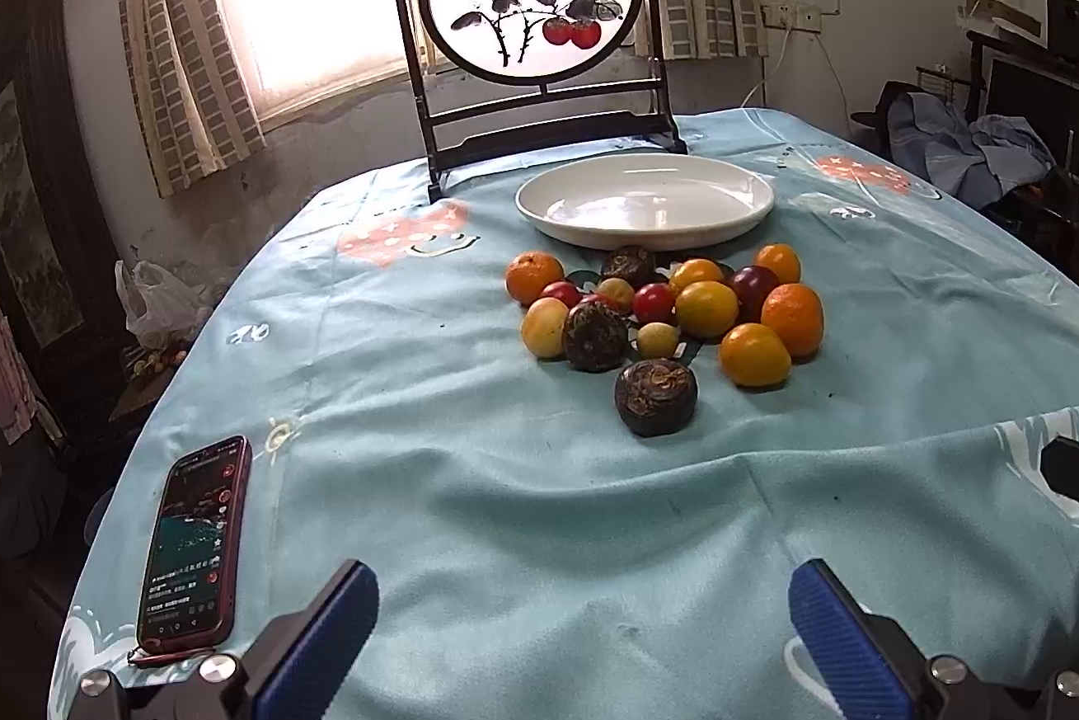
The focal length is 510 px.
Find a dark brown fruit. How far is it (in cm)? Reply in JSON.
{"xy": [653, 391], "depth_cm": 26.2}
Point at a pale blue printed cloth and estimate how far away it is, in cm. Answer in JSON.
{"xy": [584, 689], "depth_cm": 16.3}
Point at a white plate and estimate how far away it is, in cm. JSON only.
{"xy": [662, 201], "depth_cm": 49.8}
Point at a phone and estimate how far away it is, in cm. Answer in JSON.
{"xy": [185, 610], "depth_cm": 20.1}
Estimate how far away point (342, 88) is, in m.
1.00
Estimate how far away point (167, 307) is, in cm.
91.1
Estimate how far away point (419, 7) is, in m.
0.51
